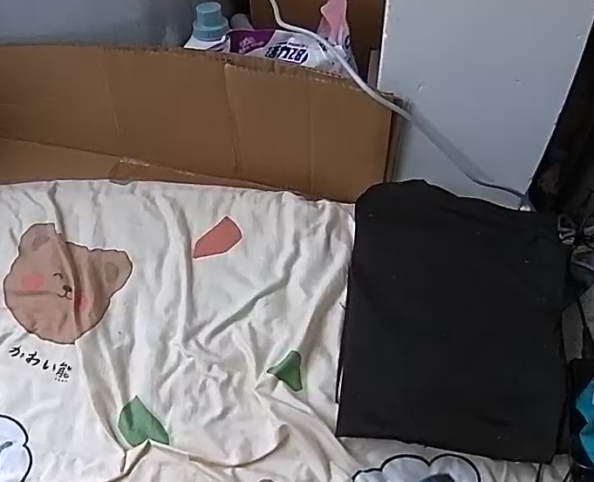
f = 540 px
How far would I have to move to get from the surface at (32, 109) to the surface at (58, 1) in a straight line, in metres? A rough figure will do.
0.23 metres

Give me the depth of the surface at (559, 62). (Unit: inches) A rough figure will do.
22 inches

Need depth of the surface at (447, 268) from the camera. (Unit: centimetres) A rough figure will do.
66 centimetres

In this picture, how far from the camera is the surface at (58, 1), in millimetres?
724 millimetres

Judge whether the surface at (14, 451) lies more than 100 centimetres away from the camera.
no

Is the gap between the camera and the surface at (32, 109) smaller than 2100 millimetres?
yes

